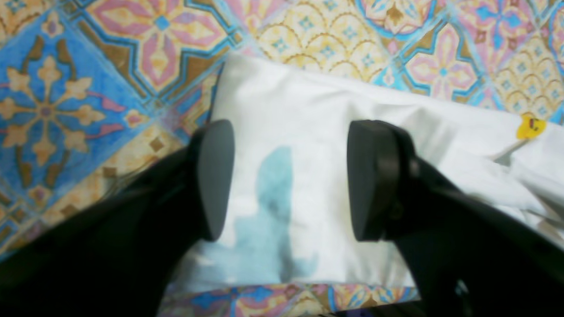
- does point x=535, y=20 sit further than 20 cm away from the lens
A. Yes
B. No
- A. Yes
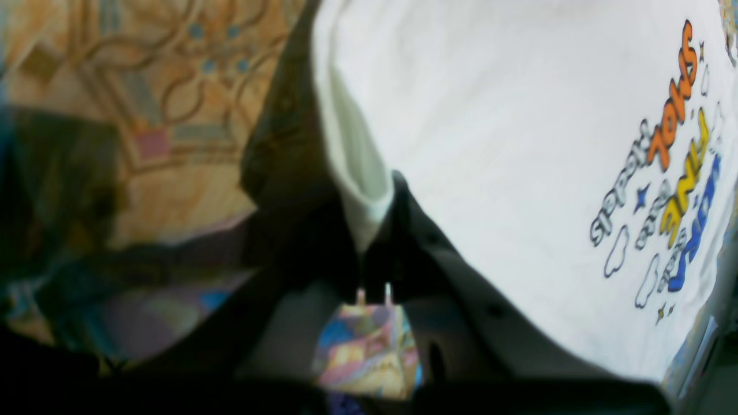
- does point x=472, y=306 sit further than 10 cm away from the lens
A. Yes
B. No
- B. No
